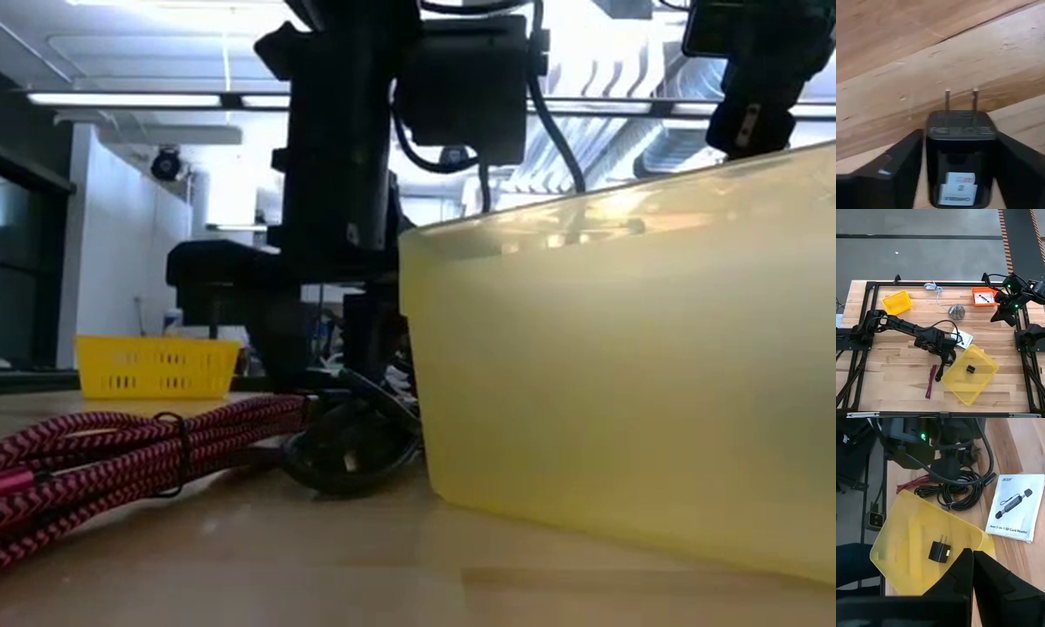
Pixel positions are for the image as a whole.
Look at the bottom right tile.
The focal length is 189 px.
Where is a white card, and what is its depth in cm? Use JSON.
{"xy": [1018, 506], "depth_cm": 33.4}
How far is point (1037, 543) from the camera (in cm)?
31.2
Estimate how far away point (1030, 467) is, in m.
0.354
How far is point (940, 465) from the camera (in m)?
0.292
